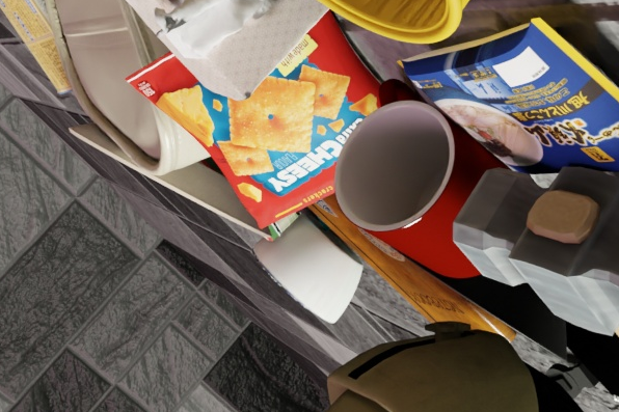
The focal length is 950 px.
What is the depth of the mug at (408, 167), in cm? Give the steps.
Endpoints: (334, 186), (480, 272)
Physical size ≈ 9.3 cm
Size in the image = √((480 - 334)² + (272 - 186)²) = 169 px
Depth = focal length × physical size / size in the image = 950 × 9.3 / 169 = 52.3 cm
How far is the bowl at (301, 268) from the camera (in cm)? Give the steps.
Endpoints: (259, 240), (342, 314)
Physical size ≈ 11.5 cm
Size in the image = √((342 - 259)² + (314 - 240)²) = 111 px
Depth = focal length × physical size / size in the image = 950 × 11.5 / 111 = 98.4 cm
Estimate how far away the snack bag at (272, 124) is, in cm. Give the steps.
Endpoints: (171, 54), (284, 219)
Physical size ≈ 12.2 cm
Size in the image = √((284 - 171)² + (219 - 54)²) = 200 px
Depth = focal length × physical size / size in the image = 950 × 12.2 / 200 = 58.0 cm
